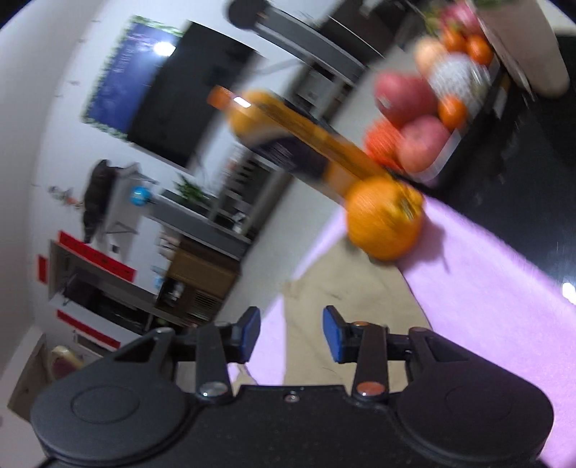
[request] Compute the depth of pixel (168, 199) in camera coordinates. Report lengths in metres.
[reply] It's about 2.100 metres away.
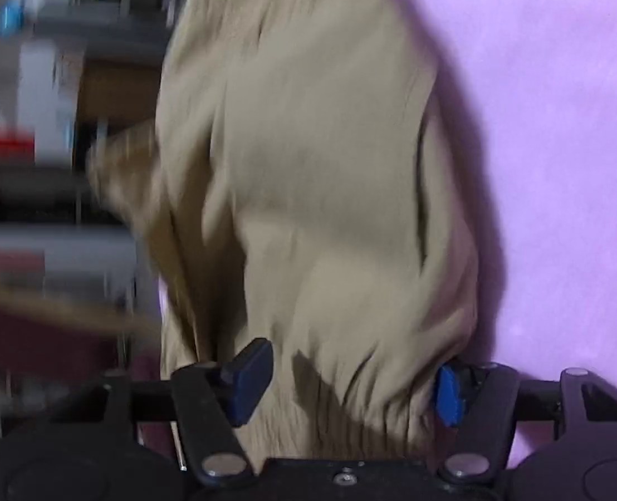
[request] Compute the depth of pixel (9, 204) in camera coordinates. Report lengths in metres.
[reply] It's about 3.474 metres away.
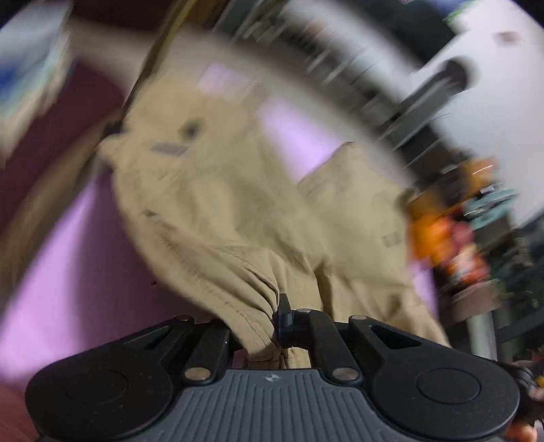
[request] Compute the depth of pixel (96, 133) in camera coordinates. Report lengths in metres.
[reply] It's about 0.217 metres away.
